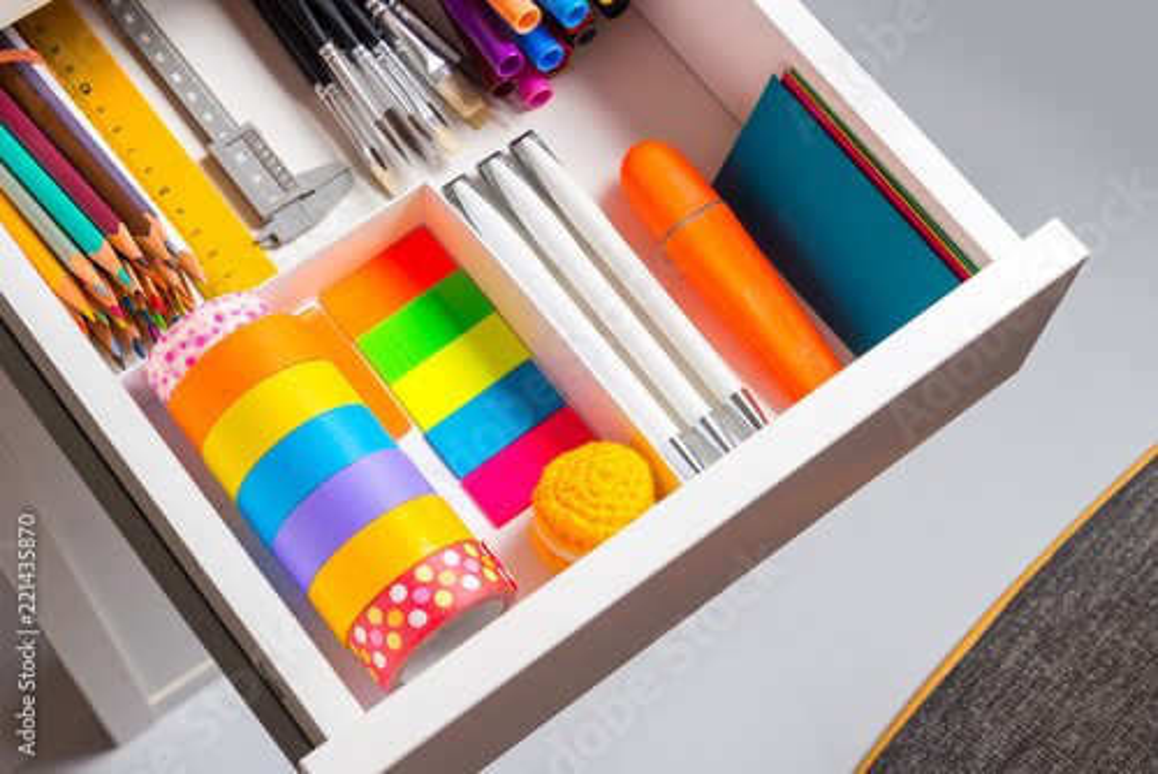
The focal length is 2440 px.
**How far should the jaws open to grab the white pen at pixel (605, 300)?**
1.0cm.

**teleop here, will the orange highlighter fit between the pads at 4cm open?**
Yes.

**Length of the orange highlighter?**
10.8cm.

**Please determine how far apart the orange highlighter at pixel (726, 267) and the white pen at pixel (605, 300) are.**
4.5cm.

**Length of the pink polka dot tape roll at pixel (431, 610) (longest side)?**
5.4cm.

